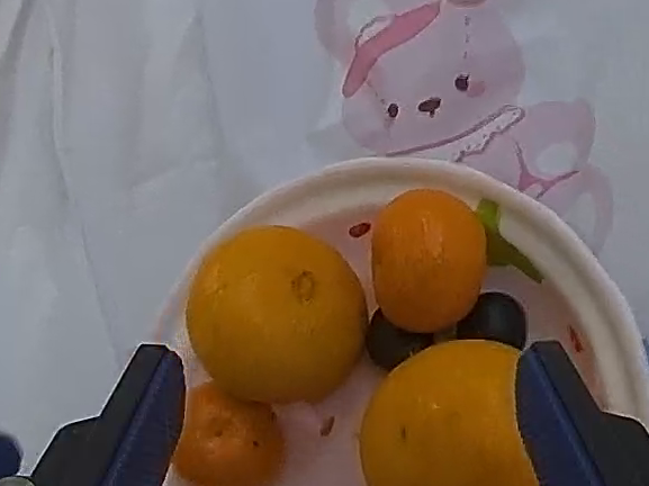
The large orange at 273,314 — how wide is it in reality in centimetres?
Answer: About 6.1 cm
